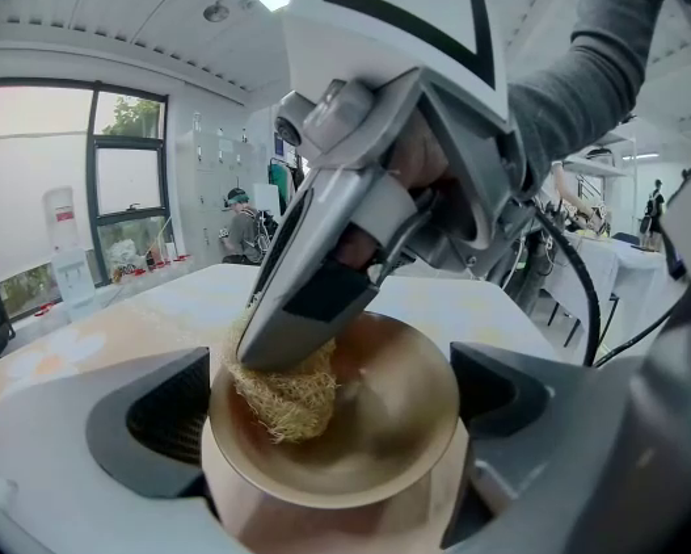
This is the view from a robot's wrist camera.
<question>how about the point at (293,158), is it farther than 28 feet from the camera
(Y/N)</question>
<answer>N</answer>
<question>Based on this photo, what's the distance between the point at (293,158) and the point at (251,112)? [feet] No need to be exact. Use a full sentence.</question>
<answer>Going straight from the point at (293,158) to the point at (251,112) covers 5 feet.</answer>
<question>If I'm looking through this camera, how far away is the point at (196,297)? [feet] No need to be exact. Use a full sentence.</question>
<answer>The point at (196,297) appears at a camera distance of 1 foot.</answer>
<question>Which of the point at (287,184) and the point at (268,192) is at the greater distance from the camera? Use a full sentence.</question>
<answer>Seen from the camera, of the point at (287,184) and the point at (268,192) the further one is the point at (287,184).</answer>
<question>Please give distance of the point at (186,243) from the point at (231,156). [feet] No need to be exact. Use a full sentence.</question>
<answer>The distance of the point at (186,243) from the point at (231,156) is about 4 feet.</answer>
<question>How far away from the viewer does the point at (231,156) sit? [feet] No need to be exact. Use a full sentence.</question>
<answer>The point at (231,156) sits 6 feet from the camera.</answer>
<question>is the point at (251,112) closer than 13 feet to the camera
(Y/N)</question>
<answer>Y</answer>
